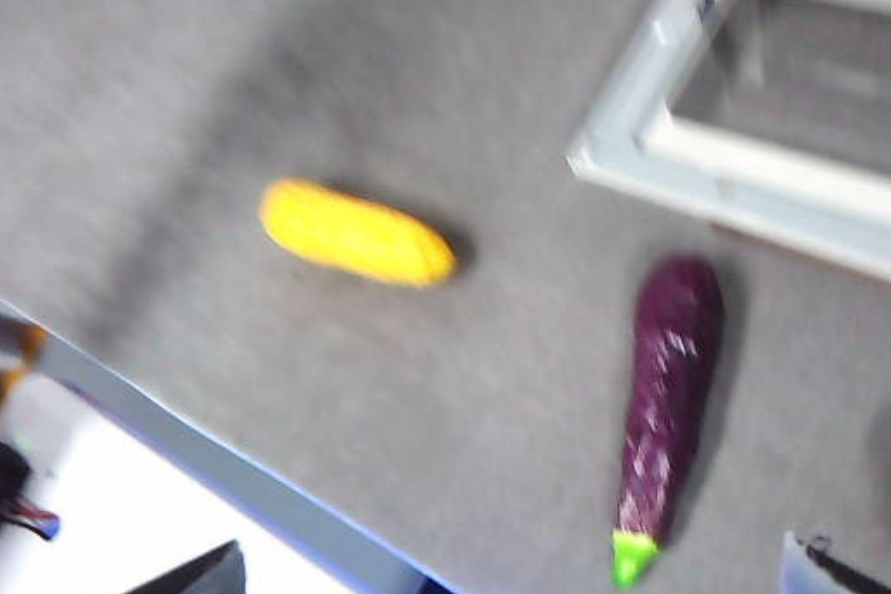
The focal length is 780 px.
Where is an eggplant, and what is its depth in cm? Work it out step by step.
Position in the image: (680, 312)
Edge pixels: (655, 556), (686, 256)
Span in pixels = √((686 - 655)² + (556 - 256)²) = 302 px
Physical span ≈ 14.9 cm
Distance from the camera = focal length · physical span / span in pixels = 780 · 14.9 / 302 = 38.5 cm
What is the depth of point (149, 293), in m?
0.549
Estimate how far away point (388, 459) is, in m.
0.459
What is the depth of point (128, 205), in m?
0.574
